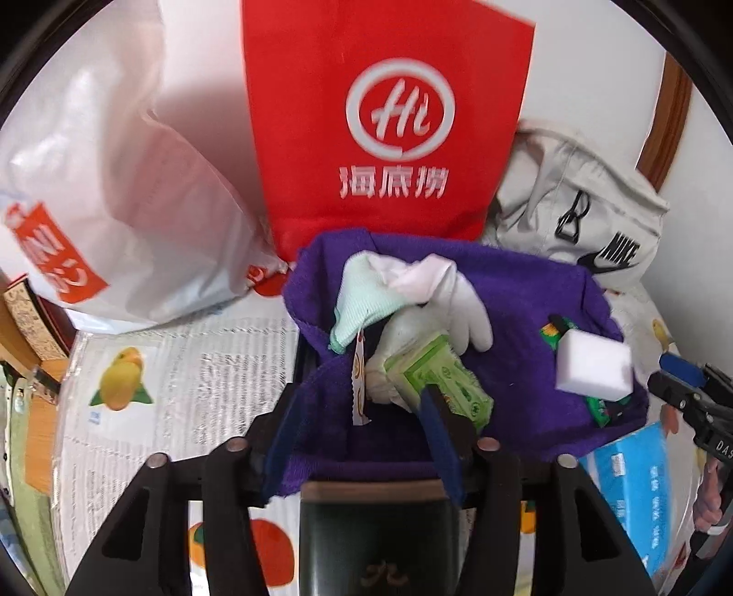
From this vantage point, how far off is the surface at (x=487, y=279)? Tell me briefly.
Looking through the camera, the surface at (x=487, y=279) is about 27.7 centimetres away.
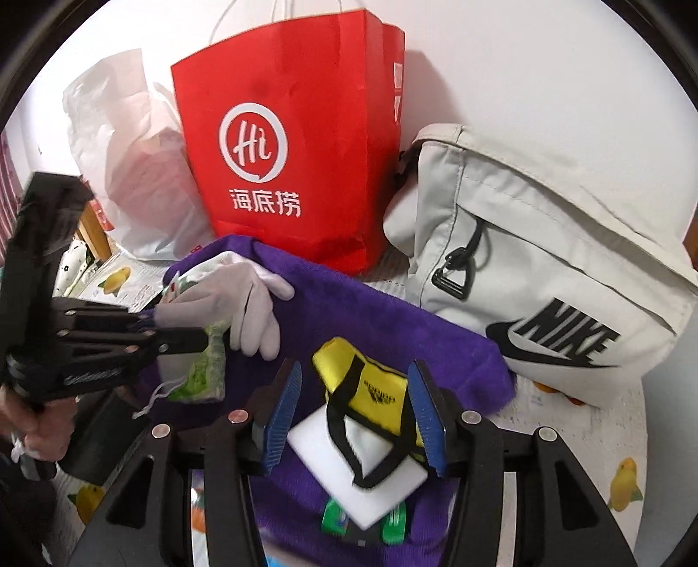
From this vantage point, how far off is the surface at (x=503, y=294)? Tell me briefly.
Looking through the camera, the surface at (x=503, y=294) is about 17.7 centimetres away.
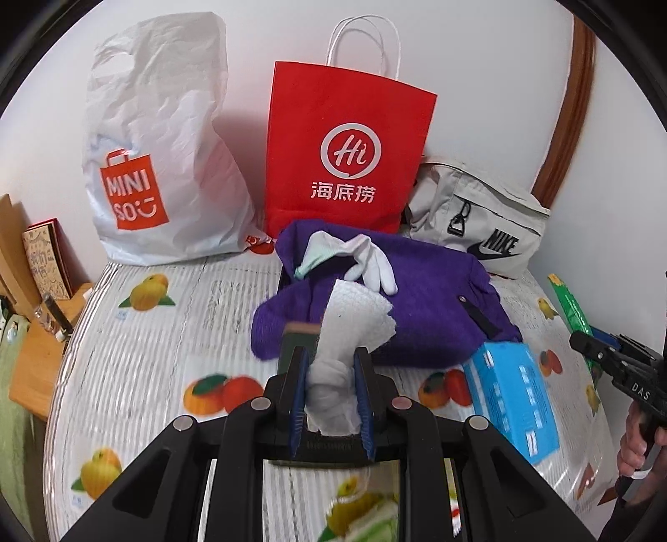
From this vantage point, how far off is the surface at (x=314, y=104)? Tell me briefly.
Looking through the camera, the surface at (x=314, y=104) is about 26.1 centimetres away.
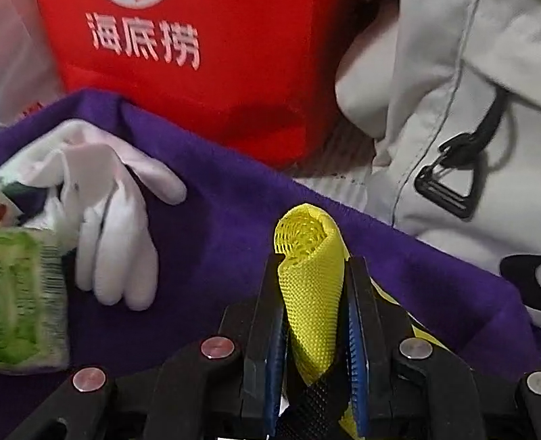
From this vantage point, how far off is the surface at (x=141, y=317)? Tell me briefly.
Looking through the camera, the surface at (x=141, y=317) is about 21.9 centimetres away.
